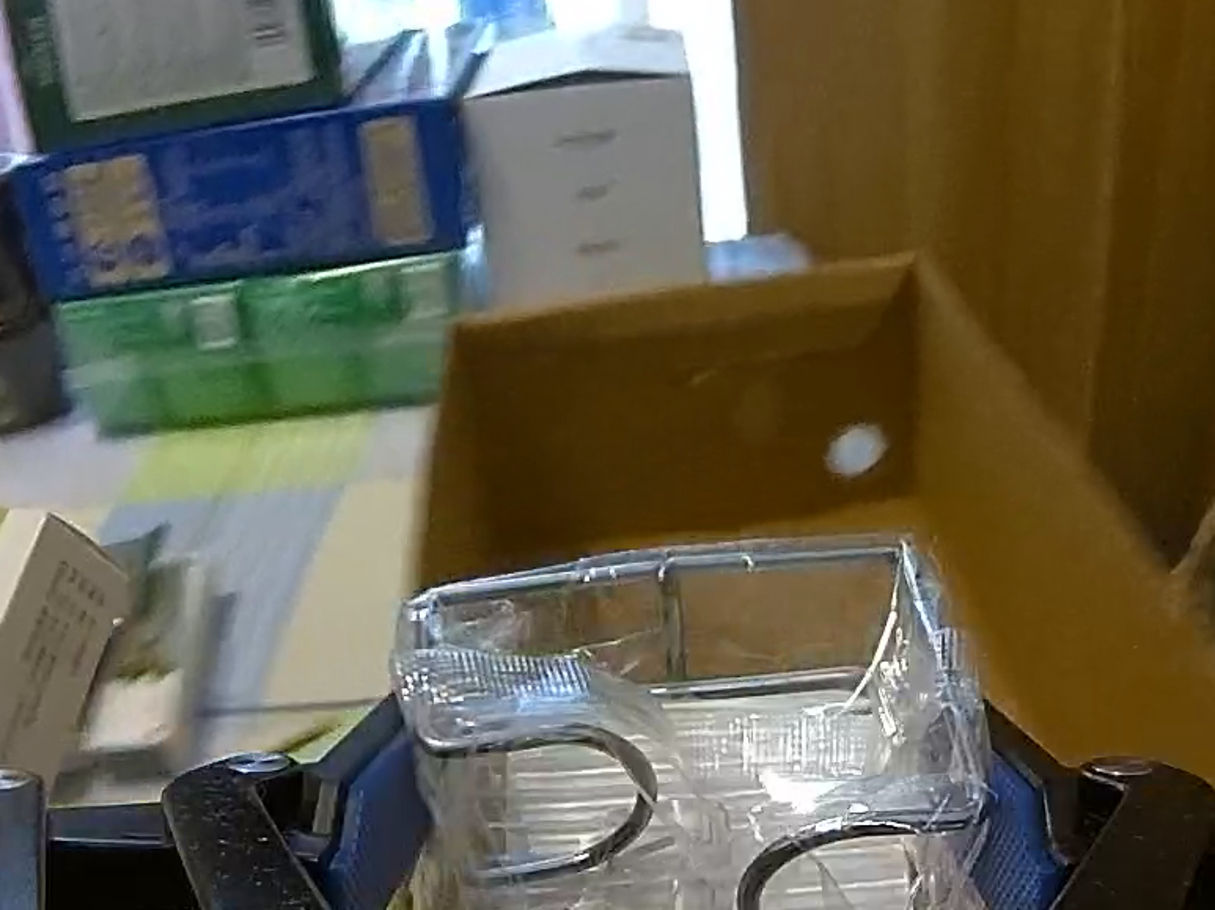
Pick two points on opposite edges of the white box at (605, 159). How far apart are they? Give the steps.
Physical span ≈ 12.9 cm
Edges: (472, 179), (696, 147)
Span in the image = sqrt((696 - 472)^2 + (179 - 147)^2) = 226 px
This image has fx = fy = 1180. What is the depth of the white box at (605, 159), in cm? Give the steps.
Distance from the camera = focal length * physical span / span in the image = 1180 * 12.9 / 226 = 67.4 cm
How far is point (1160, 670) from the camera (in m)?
0.320
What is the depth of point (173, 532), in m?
0.612
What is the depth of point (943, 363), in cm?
50.3
